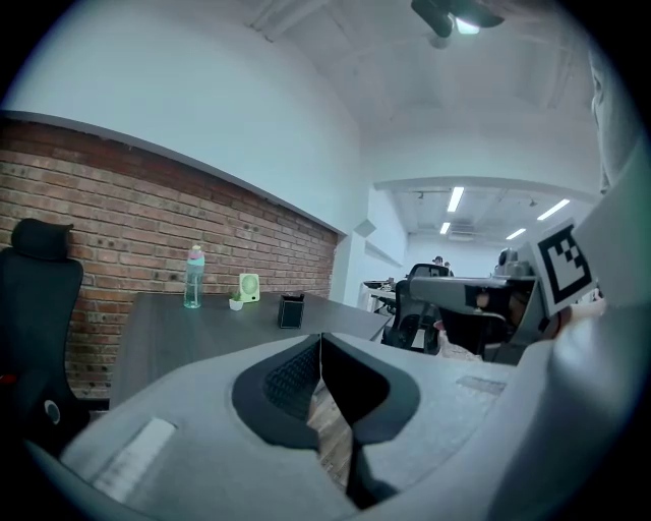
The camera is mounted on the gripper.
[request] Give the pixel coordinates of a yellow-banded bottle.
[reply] not in this picture
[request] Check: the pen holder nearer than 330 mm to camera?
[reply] no
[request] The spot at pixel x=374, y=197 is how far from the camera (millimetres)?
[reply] 1837 mm
